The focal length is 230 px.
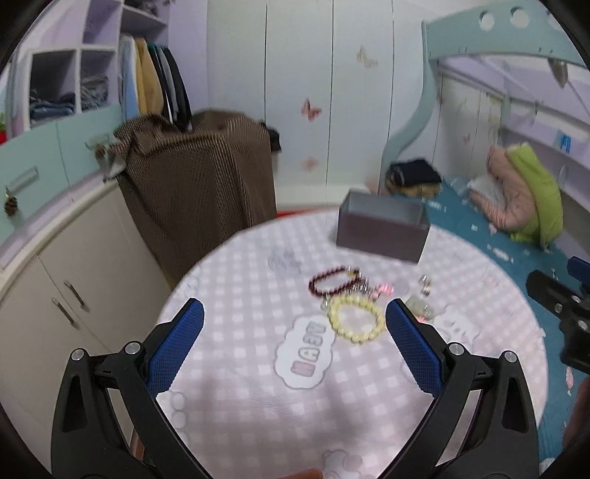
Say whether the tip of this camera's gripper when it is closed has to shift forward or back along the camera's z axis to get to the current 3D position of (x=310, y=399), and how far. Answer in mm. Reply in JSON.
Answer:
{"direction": "forward", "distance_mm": 40}

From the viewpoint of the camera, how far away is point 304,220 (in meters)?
0.444

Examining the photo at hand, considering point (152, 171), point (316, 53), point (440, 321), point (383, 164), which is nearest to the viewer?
point (440, 321)

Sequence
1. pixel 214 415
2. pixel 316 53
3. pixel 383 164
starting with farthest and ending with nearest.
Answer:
pixel 383 164 → pixel 316 53 → pixel 214 415

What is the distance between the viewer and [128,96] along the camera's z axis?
603mm

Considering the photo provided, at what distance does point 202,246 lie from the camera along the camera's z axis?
78.7cm

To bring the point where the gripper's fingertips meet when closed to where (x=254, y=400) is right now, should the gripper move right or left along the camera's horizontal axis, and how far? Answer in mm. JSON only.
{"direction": "left", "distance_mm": 38}

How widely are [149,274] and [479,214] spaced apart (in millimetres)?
1813

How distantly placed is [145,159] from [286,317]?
0.717 meters

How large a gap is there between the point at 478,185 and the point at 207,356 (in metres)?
1.608

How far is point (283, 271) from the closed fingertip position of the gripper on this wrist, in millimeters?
194

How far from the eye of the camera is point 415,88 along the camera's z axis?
1097 mm

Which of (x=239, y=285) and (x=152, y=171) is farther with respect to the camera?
(x=152, y=171)

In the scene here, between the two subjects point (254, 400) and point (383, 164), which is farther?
point (383, 164)

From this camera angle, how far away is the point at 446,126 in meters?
1.216

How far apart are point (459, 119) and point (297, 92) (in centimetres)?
119.4

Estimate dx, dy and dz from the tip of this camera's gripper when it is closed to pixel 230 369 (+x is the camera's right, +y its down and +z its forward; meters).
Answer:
(-0.066, 0.101, 0.065)

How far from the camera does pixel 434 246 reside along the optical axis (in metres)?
0.363

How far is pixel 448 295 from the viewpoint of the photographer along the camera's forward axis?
0.265m

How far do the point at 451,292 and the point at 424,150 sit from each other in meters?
1.436

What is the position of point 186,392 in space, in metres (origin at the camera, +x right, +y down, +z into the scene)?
(-0.108, 0.155, 0.166)

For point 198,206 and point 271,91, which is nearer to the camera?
point 198,206

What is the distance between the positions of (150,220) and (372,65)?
146.8cm

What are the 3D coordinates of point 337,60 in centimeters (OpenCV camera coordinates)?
(25.3, -105.6, 103.0)

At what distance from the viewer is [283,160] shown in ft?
4.553

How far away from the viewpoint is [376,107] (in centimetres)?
119.1

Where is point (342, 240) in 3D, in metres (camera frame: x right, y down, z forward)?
(0.076, 0.006, 0.361)
